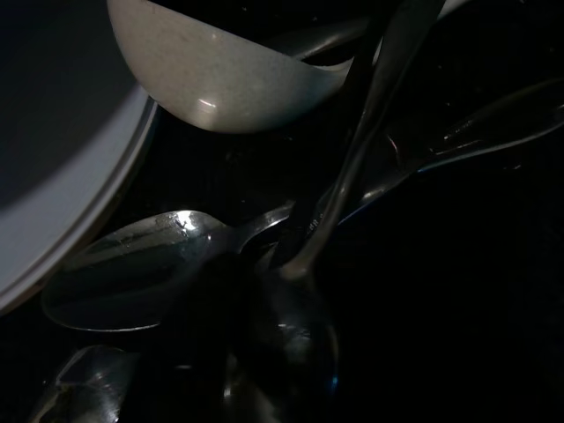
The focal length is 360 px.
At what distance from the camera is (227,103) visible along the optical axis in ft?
0.364

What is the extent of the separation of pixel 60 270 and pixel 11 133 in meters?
0.074

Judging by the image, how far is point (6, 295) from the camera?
0.129 metres

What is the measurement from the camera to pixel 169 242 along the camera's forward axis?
107 millimetres

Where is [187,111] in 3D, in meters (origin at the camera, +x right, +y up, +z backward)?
(-0.032, 0.033, -0.116)

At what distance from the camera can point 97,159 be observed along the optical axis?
0.134m

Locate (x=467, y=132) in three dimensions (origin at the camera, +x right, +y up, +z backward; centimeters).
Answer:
(4.7, 2.0, -9.1)

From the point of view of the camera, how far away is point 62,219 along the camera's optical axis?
13.1 centimetres

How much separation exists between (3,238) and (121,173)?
5.1cm

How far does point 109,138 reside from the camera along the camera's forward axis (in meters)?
0.135

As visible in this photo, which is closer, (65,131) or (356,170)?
(356,170)

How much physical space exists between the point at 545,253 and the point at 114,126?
0.484 ft

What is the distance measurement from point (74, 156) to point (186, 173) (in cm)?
5.5

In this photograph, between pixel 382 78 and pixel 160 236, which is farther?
pixel 160 236

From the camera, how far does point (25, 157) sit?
140 mm

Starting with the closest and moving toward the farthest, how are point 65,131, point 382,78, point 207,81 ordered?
point 382,78, point 207,81, point 65,131

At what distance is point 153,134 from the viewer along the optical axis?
132mm
